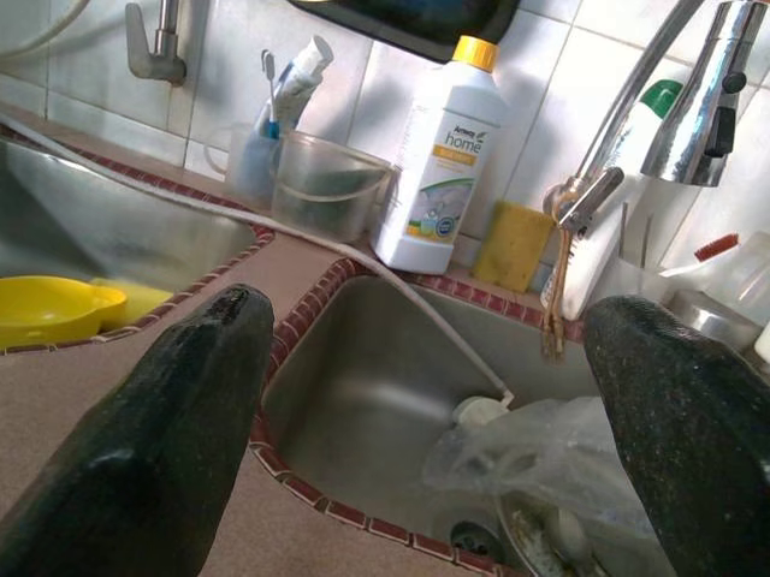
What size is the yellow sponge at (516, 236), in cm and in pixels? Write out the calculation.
Real size ≈ 9.0 cm
Opposite edges: (499, 285), (527, 208)
Apparent size = √((527 − 499)² + (285 − 208)²) = 82 px
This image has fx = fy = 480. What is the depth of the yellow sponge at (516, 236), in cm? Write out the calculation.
Depth = focal length × real size ÷ apparent size = 480 × 9.0 ÷ 82 = 52.7 cm
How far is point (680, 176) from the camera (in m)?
0.328
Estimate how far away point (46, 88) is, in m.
0.599
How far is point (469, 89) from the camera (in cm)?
42.9
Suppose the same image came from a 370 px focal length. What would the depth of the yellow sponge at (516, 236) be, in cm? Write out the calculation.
Depth = focal length × real size ÷ apparent size = 370 × 9.0 ÷ 82 = 40.6 cm
